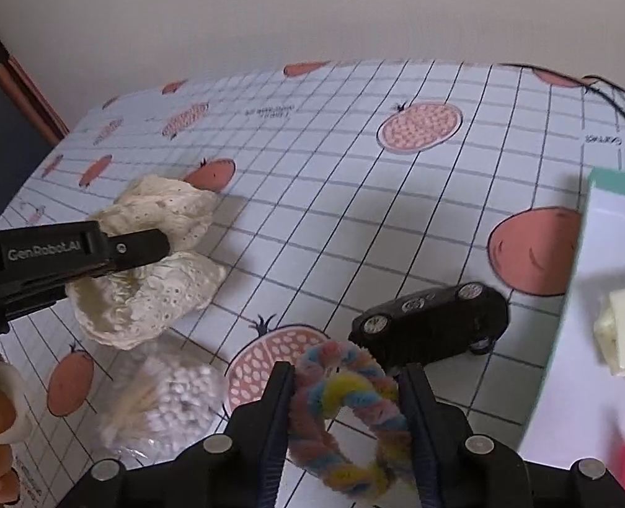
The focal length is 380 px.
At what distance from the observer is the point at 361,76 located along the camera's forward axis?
36.4cm

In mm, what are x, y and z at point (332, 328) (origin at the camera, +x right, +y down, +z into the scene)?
(11, 40, 205)

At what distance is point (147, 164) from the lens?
0.431 m

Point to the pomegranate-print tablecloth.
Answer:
(337, 208)

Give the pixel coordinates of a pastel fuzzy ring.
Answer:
(343, 412)

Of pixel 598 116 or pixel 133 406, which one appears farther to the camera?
pixel 598 116

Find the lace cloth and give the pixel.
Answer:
(157,294)

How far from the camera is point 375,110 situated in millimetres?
318

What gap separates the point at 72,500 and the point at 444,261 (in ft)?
0.655

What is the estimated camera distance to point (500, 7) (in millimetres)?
304

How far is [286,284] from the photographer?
23.6 centimetres

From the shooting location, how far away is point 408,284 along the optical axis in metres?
0.204

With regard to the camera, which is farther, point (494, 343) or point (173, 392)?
point (173, 392)

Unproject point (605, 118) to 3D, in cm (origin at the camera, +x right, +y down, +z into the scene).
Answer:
(22.4, -11.1, 21.9)

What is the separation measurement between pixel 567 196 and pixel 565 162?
33mm

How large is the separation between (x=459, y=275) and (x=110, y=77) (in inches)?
41.28

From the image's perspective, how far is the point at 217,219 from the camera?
30.3cm

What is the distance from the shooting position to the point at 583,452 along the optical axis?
11.6 cm

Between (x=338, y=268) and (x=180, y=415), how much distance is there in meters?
0.125

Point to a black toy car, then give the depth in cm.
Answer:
(430, 322), 15.6 cm

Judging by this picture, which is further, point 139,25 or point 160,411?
point 139,25
